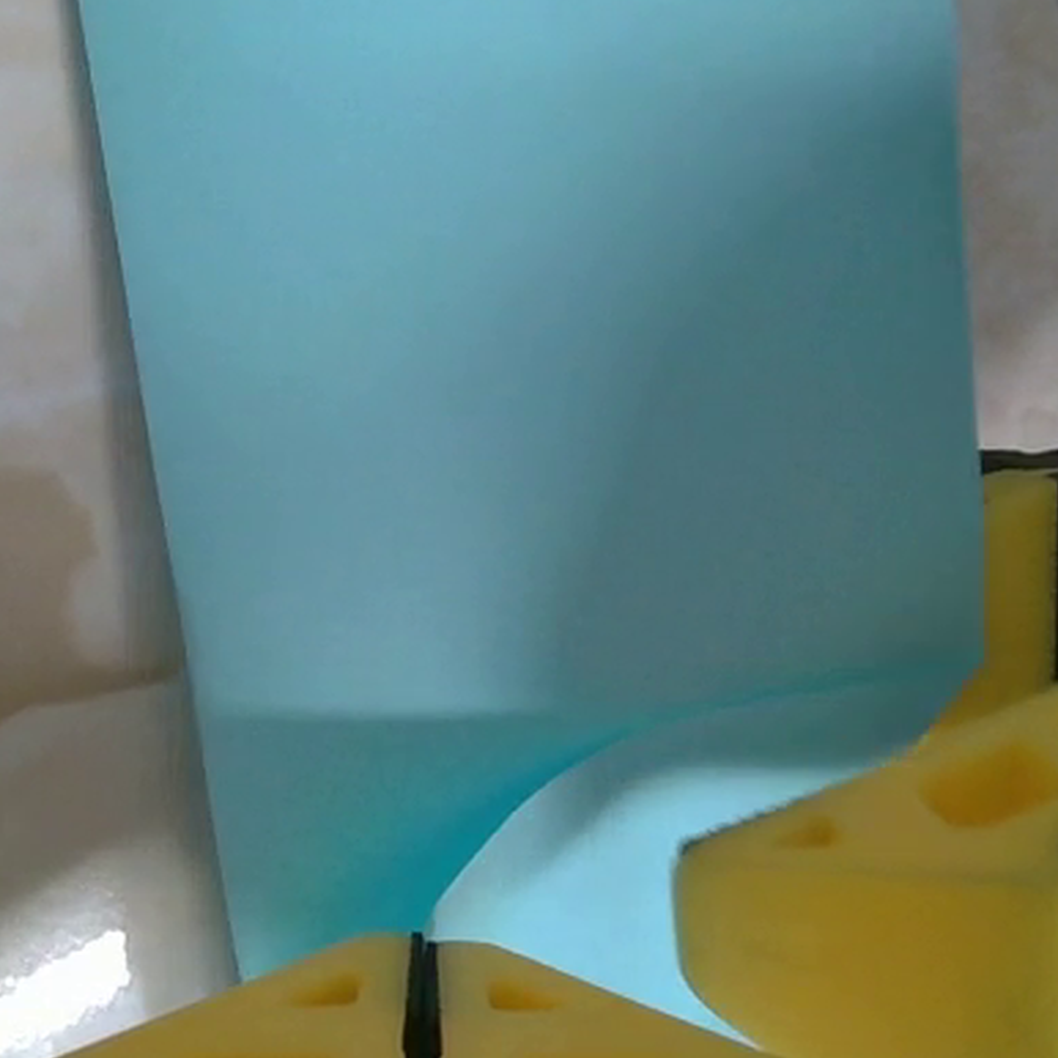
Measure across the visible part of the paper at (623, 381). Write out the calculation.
True span ≈ 9.4 cm
Edge pixels: (155, 455), (965, 328)
Apparent span = √((965 − 155)² + (455 − 328)²) = 820 px
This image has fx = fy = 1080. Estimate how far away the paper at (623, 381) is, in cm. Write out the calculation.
Distance from the camera = focal length × true span ÷ apparent span = 1080 × 9.4 ÷ 820 = 12.4 cm
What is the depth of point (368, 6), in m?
0.11
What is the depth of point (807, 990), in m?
0.09
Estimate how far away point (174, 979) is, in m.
0.12
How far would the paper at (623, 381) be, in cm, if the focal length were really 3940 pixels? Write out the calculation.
Distance from the camera = focal length × true span ÷ apparent span = 3940 × 9.4 ÷ 820 = 45.2 cm
